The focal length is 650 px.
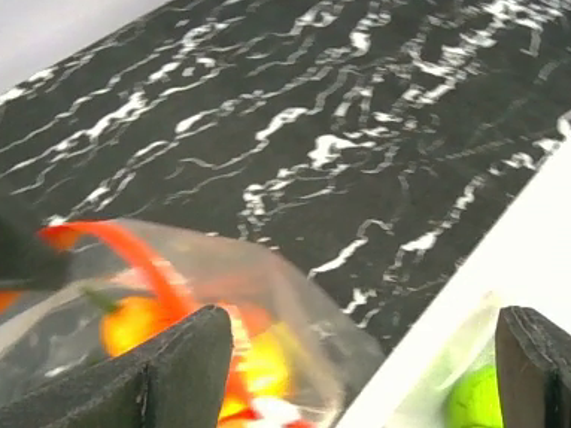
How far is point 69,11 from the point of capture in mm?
678

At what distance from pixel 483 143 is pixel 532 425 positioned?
0.49 metres

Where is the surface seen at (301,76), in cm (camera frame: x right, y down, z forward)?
(1.8, -13.0, 62.8)

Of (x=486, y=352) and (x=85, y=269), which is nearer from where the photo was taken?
(x=85, y=269)

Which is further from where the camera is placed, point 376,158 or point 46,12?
point 46,12

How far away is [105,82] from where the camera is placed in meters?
0.65

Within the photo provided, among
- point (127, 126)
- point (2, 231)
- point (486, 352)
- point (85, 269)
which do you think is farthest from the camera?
point (127, 126)

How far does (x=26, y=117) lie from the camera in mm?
635

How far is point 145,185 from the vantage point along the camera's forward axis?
0.58 meters

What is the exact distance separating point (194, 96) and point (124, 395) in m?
0.55

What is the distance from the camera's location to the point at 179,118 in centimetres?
61.5

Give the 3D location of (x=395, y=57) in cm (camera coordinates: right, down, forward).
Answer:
(10.9, -15.3, 63.0)

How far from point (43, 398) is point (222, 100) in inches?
21.27

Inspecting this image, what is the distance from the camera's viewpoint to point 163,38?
674mm

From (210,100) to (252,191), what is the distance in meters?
0.11

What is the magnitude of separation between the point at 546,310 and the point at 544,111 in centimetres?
20.9

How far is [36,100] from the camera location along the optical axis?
64.4 centimetres

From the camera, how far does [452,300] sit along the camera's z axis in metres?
0.33

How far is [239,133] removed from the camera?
597mm

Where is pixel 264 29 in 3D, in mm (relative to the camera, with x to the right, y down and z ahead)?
(-18, -185, 668)

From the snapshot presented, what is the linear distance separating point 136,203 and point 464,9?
379 mm

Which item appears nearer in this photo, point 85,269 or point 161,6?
point 85,269

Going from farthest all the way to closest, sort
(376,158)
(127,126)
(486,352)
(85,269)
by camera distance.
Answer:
(127,126)
(376,158)
(486,352)
(85,269)
